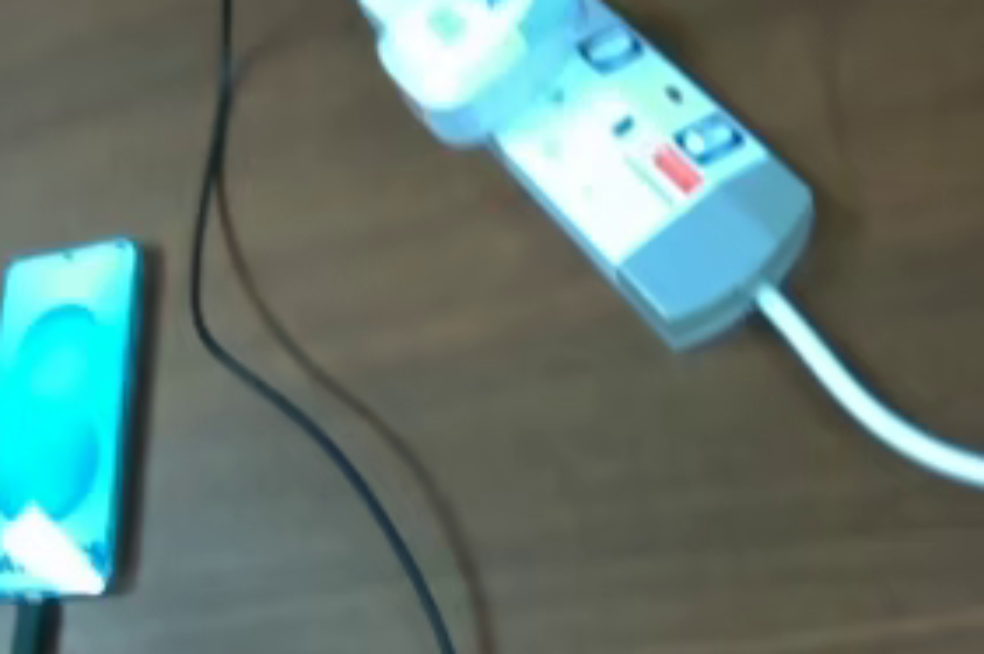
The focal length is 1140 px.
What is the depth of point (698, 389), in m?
0.375
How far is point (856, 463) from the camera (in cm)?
35.0
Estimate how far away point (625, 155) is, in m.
0.386
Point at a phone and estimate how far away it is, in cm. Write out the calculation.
Location: (68, 320)
Opposite edges: (37, 599), (76, 248)
Size in pixels = sqrt((76 - 37)^2 + (599 - 248)^2) = 353 px
Real size ≈ 14.6 cm
Distance from the camera = focal length * real size / size in pixels = 1140 * 14.6 / 353 = 47.2 cm
